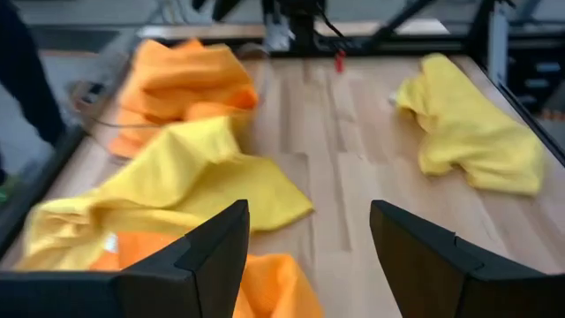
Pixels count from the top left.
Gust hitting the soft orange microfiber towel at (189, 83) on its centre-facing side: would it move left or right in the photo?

left

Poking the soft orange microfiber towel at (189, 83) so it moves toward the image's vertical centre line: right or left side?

left

